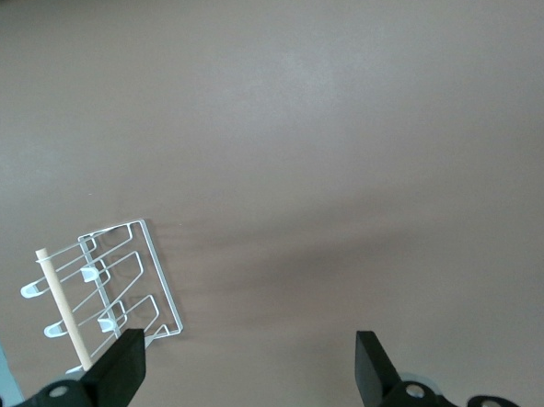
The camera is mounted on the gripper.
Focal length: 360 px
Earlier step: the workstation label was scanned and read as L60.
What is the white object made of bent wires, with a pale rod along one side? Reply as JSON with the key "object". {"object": "rack"}
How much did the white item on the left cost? The photo doesn't show its price, so I can't tell.
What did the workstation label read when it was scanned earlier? The workstation label read L60.
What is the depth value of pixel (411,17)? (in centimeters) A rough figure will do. 52 cm.
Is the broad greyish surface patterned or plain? Plain, no pattern
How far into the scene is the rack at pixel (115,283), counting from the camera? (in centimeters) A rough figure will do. 67 cm.
